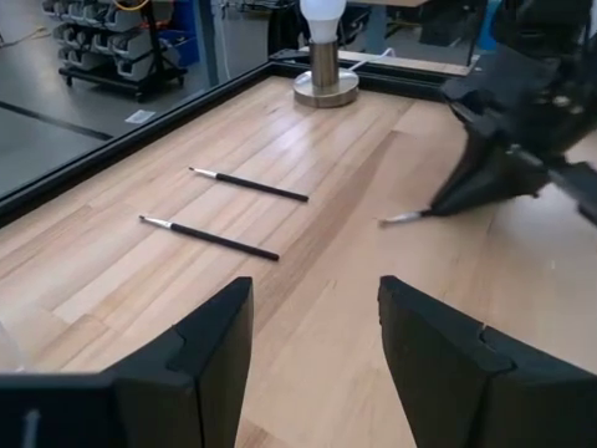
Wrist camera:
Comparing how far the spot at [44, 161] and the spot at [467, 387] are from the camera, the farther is the spot at [44, 161].
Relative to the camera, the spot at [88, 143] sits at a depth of two hundred thirty-nine centimetres.
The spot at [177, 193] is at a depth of forty centimetres.
